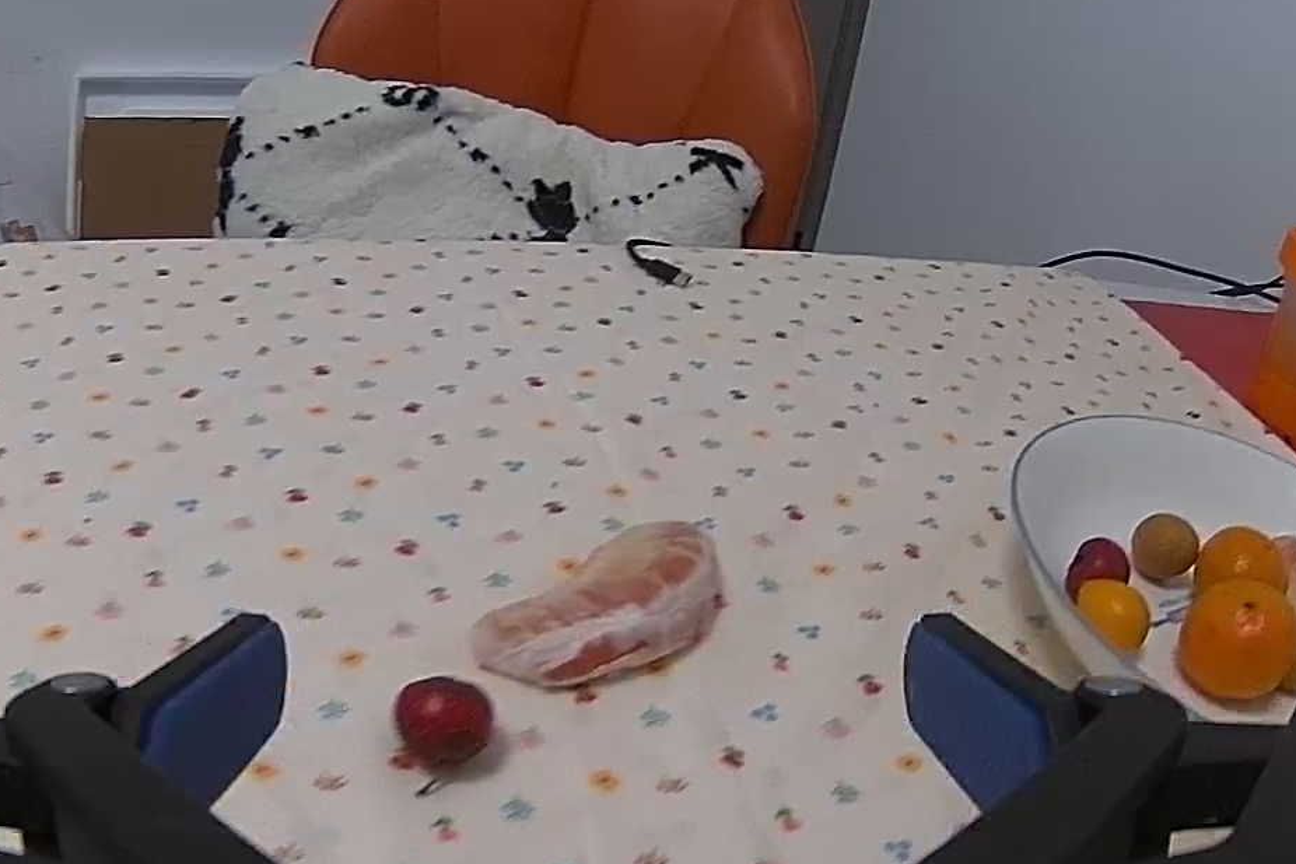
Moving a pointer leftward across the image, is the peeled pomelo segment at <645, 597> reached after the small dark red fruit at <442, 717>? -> no
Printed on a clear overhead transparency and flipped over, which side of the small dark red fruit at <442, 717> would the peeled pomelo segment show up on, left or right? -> left
